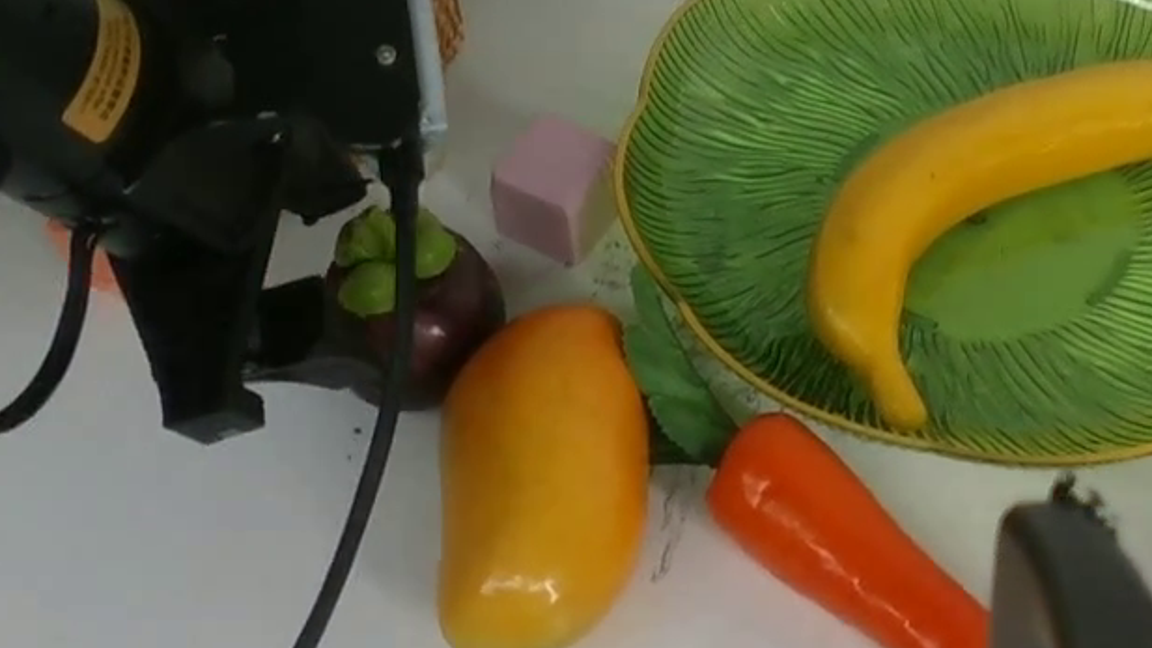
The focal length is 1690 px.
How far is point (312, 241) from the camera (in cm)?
59.9
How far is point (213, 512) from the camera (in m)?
0.567
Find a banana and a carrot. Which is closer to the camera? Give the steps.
Banana: at (1074, 124), depth ~ 55.6 cm
Carrot: at (792, 501), depth ~ 50.3 cm
Depths: 50.3 < 55.6
Closer: carrot
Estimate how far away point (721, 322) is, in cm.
56.7
